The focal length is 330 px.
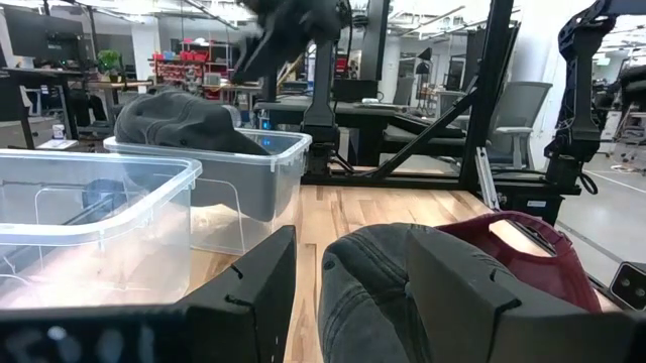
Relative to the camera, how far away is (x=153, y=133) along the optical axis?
1.225 feet

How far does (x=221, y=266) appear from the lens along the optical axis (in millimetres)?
360

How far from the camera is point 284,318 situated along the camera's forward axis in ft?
0.277

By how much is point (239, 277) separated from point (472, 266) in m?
0.053

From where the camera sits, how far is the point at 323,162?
0.656 meters

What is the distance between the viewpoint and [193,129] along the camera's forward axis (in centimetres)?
37.3

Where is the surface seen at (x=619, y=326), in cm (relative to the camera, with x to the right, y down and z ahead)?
(3.5, 1.7, 3.9)

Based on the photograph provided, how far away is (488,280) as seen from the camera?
7.0 cm

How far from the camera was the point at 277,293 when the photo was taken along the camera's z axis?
0.074 meters

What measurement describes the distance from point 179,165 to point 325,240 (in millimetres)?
199

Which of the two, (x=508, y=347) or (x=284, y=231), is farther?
(x=284, y=231)

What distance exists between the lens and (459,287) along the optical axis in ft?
0.237

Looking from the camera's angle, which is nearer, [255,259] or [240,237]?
[255,259]

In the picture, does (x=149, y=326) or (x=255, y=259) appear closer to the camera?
(x=149, y=326)

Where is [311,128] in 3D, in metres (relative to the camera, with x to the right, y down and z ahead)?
(-0.028, -0.109, 0.633)

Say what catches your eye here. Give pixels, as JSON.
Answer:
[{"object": "grey hat", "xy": [393, 292]}]

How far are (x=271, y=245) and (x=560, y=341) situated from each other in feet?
0.211
